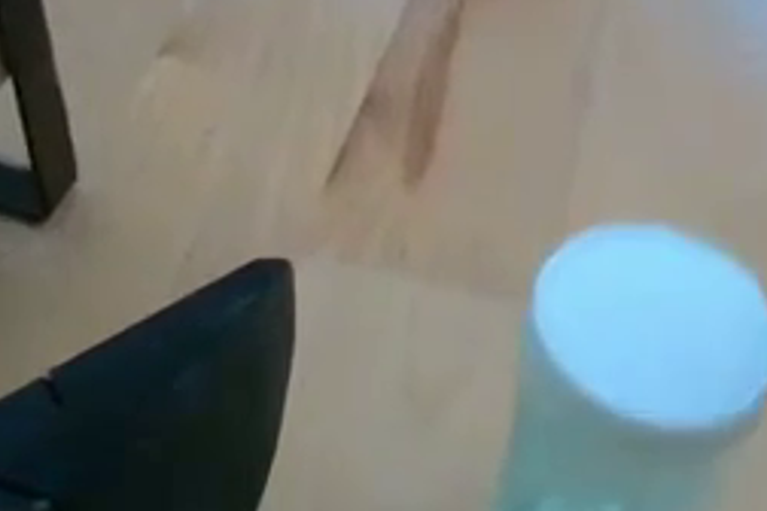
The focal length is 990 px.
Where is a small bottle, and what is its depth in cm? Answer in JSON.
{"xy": [652, 360], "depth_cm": 9.9}
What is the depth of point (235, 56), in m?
0.22
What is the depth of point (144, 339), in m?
0.09
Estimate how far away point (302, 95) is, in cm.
21.5
